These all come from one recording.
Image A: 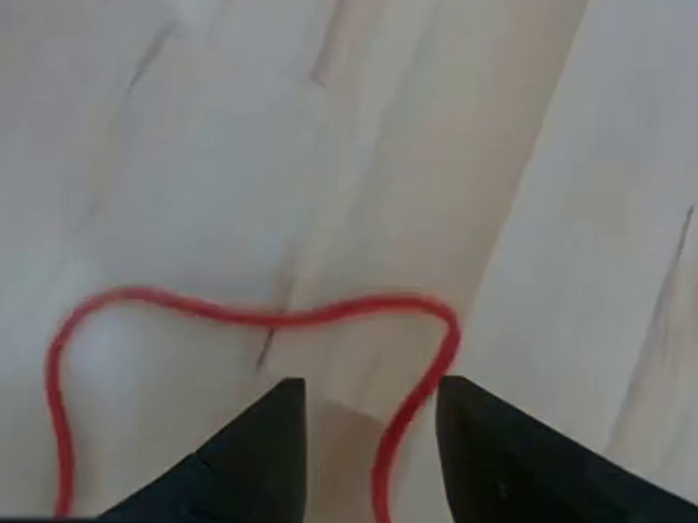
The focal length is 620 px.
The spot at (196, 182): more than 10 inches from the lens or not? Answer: no
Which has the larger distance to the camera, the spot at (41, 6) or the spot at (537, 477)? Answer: the spot at (41, 6)
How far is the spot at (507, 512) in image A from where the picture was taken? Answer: about 3.0 inches
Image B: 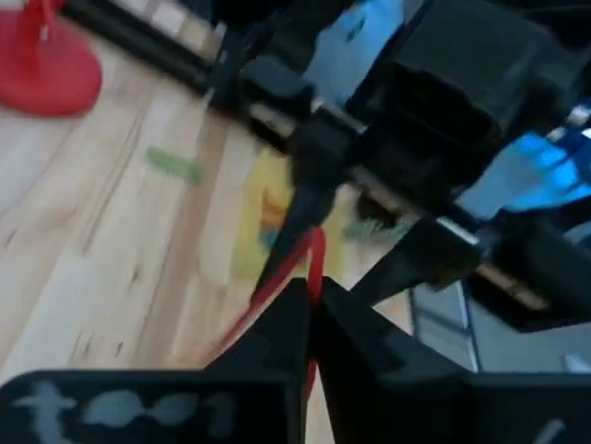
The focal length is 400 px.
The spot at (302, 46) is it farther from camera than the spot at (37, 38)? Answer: yes
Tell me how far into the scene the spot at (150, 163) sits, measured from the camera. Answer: about 19.5 inches
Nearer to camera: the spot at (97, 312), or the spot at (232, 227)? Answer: the spot at (97, 312)
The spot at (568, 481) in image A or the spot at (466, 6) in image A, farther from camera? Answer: the spot at (466, 6) in image A
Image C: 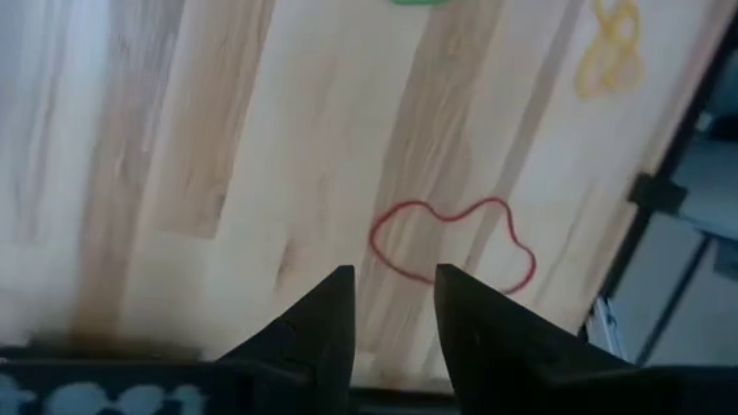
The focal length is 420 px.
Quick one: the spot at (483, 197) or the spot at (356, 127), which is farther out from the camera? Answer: the spot at (483, 197)
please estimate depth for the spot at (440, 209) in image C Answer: about 11.8 inches
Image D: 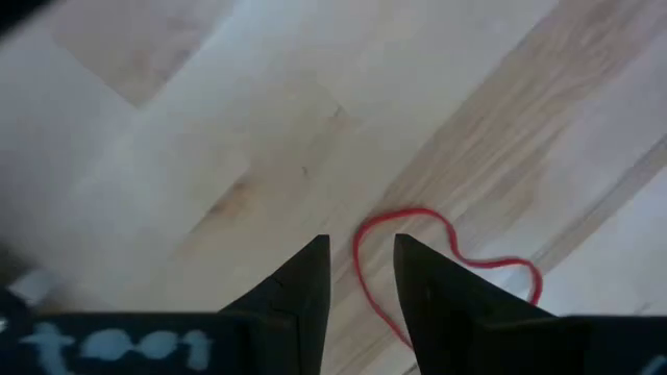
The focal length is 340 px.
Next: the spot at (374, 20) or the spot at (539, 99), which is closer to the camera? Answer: the spot at (374, 20)
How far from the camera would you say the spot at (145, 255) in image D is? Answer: about 5.7 inches
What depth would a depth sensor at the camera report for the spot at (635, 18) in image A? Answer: about 6.3 inches
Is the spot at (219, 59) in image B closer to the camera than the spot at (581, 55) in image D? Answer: no
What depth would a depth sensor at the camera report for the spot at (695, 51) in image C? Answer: about 13.0 inches
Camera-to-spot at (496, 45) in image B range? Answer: about 5.3 inches
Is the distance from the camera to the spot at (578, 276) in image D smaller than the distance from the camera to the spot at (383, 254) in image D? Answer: no
